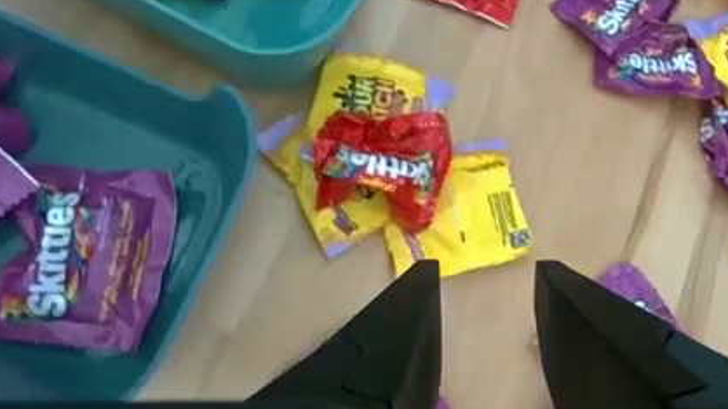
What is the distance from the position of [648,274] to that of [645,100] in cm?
11.8

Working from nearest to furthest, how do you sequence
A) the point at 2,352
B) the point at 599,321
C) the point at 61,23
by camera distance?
1. the point at 599,321
2. the point at 2,352
3. the point at 61,23

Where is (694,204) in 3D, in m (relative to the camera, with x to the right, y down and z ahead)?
(0.219, 0.000, 0.348)

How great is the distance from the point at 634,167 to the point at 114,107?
30.3 centimetres

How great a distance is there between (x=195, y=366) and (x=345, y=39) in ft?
0.638

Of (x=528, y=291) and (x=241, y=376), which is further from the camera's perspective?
(x=528, y=291)

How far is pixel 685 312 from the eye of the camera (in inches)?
13.06

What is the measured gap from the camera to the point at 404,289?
91mm

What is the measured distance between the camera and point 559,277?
0.094 meters

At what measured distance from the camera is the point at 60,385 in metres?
0.264

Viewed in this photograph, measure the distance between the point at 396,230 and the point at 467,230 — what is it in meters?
0.039

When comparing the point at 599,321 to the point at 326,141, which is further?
the point at 326,141

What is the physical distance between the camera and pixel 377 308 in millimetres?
83

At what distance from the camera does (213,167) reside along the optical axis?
30.1cm

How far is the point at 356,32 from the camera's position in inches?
13.27

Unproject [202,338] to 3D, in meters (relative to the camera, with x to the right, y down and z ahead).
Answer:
(-0.077, 0.066, 0.292)

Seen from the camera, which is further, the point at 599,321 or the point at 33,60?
the point at 33,60

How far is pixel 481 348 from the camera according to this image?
1.015 feet

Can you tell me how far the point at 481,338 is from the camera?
310mm

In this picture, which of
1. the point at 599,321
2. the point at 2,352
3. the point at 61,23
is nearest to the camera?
the point at 599,321

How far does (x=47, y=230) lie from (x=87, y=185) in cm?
2.7

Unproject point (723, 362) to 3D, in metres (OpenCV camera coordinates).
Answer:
(0.043, 0.019, 0.062)

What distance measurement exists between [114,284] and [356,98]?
149mm
